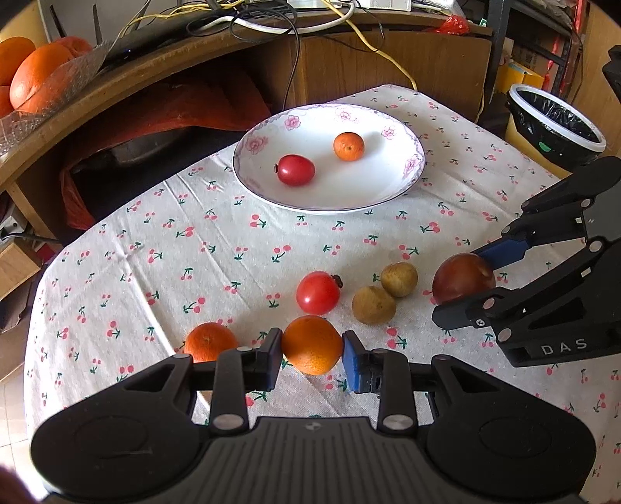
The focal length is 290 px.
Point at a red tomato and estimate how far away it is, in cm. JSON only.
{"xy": [318, 293], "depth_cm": 18.5}
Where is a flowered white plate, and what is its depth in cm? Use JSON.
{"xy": [391, 165], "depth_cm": 26.8}
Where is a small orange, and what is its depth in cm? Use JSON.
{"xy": [348, 145], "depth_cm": 26.0}
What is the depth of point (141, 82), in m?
0.222
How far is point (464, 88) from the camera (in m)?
0.439
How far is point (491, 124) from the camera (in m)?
0.593
